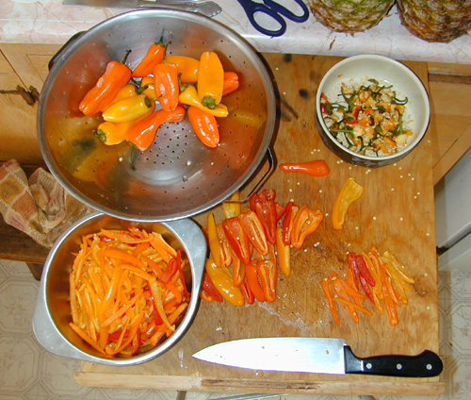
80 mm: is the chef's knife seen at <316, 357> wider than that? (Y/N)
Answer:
N
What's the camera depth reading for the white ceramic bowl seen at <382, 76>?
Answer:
850 mm
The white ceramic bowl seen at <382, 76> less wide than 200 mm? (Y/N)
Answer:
Y
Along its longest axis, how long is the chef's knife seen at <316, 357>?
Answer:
303 mm
